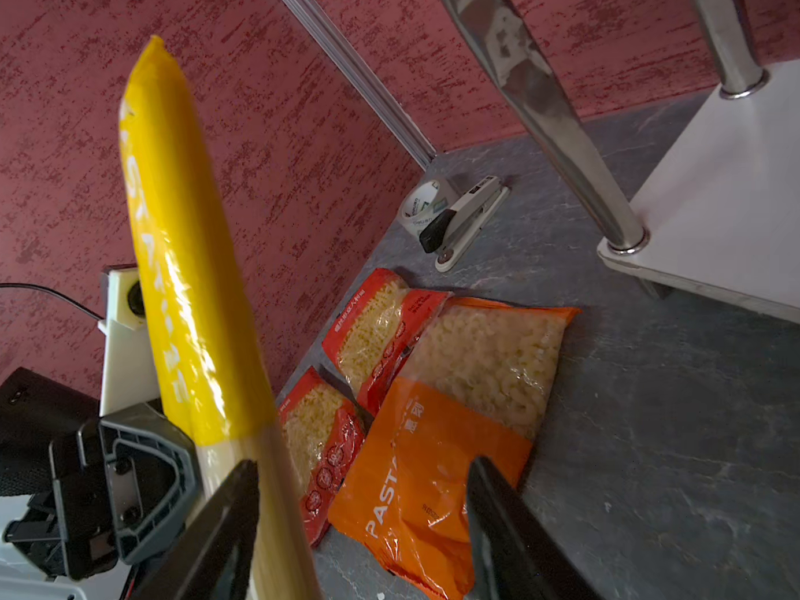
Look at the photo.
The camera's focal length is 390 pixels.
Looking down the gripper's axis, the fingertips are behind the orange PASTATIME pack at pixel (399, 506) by 15.7cm.
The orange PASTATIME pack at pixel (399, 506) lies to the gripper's right.
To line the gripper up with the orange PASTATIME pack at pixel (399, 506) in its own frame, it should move 4.2cm to the right and 25.6cm down.
